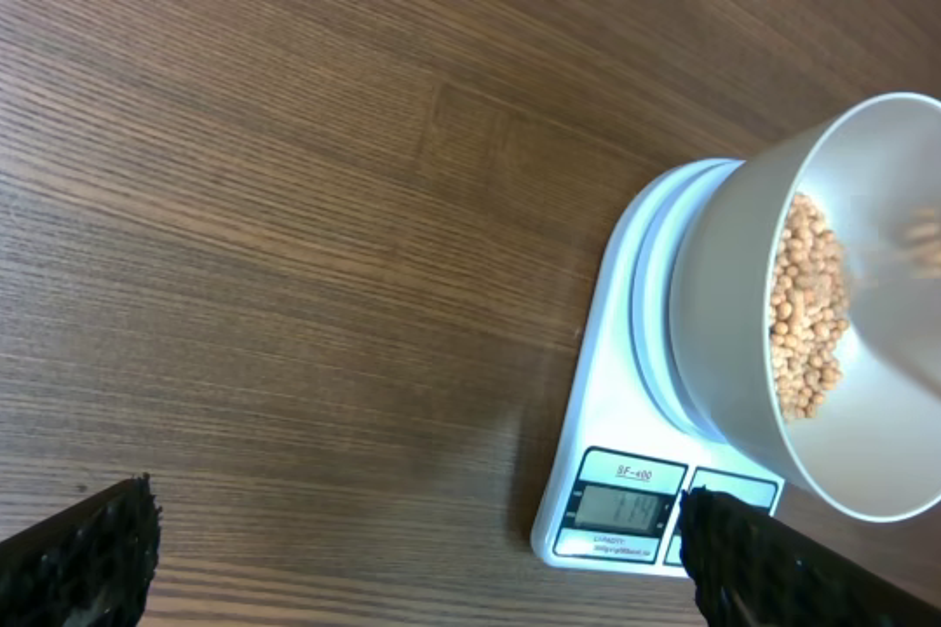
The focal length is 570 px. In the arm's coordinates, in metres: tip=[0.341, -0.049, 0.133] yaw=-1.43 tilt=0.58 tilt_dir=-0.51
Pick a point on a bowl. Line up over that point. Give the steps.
Bowl: at (887, 162)
Going straight down, the gripper lands at: (297, 395)
Gap right in the picture ≈ 0.252 m
Gap up in the picture ≈ 0.105 m
Picture right, in the arm's axes = (cos(yaw), sin(yaw)) = (cos(-1.43), sin(-1.43)) = (0.140, -0.990)
Picture up, in the arm's axes = (-sin(yaw), cos(yaw)) = (0.990, 0.140)
Move = gap right * picture right + gap up * picture up = 0.252 * (0.140, -0.990) + 0.105 * (0.990, 0.140) = (0.139, -0.235) m
New position = tip + move = (0.341, -0.049) + (0.139, -0.235) = (0.480, -0.284) m
Length of the move = sqrt(0.139^2 + (-0.235)^2) = 0.273 m
Lined up already (within 0.02 m)? 0.273 >= 0.02, so no
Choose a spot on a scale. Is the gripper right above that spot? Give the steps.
Scale: at (643, 451)
Going straight down, the gripper lands at: (297, 395)
Gap right in the picture ≈ 0.160 m
Gap up in the picture ≈ -0.032 m
Picture right, in the arm's axes = (cos(yaw), sin(yaw)) = (cos(-1.43), sin(-1.43)) = (0.140, -0.990)
Picture up, in the arm's axes = (-sin(yaw), cos(yaw)) = (0.990, 0.140)
Move = gap right * picture right + gap up * picture up = 0.160 * (0.140, -0.990) + (-0.032) * (0.990, 0.140) = (-0.009, -0.163) m
New position = tip + move = (0.341, -0.049) + (-0.009, -0.163) = (0.332, -0.212) m
Length of the move = sqrt((-0.009)^2 + (-0.163)^2) = 0.163 m
Lined up (within 0.02 m)? 0.163 >= 0.02, so no
